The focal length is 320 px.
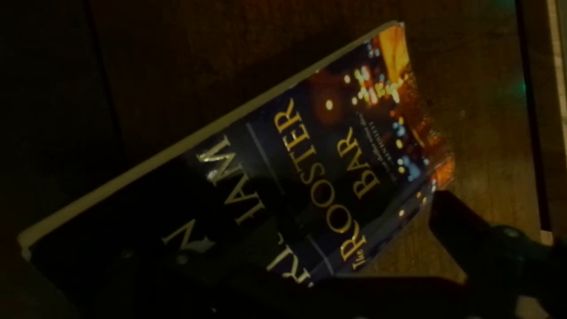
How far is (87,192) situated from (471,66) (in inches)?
10.82

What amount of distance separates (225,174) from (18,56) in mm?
93

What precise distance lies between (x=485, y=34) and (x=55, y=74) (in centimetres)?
29.7

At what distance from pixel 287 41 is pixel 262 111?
0.06 meters

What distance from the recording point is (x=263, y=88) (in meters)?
0.18

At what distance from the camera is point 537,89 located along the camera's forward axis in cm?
29.3

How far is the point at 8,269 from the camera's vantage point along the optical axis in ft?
0.42

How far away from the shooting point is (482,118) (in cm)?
26.2

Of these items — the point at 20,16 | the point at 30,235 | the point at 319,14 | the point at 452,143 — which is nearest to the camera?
the point at 30,235

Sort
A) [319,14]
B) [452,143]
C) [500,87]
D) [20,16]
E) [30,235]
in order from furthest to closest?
[500,87] → [452,143] → [319,14] → [20,16] → [30,235]

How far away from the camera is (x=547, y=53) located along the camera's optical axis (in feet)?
0.94

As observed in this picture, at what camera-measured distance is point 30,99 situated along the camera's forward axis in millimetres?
130

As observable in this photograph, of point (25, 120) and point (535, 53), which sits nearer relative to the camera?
point (25, 120)

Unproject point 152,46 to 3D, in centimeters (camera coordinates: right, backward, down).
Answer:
(-6.2, -15.2, -5.4)

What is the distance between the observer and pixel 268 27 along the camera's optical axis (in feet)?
0.58

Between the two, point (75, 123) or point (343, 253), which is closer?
point (75, 123)

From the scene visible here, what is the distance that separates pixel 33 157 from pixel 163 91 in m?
0.06

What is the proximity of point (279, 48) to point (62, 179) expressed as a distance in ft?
0.40

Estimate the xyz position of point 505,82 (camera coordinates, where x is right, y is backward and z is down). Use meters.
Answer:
(0.187, -0.277, -0.068)

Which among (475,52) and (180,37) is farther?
(475,52)

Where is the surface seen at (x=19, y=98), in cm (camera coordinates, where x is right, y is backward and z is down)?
(-10.5, -12.8, -2.5)

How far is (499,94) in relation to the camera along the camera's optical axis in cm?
27.3

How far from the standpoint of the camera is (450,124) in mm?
245
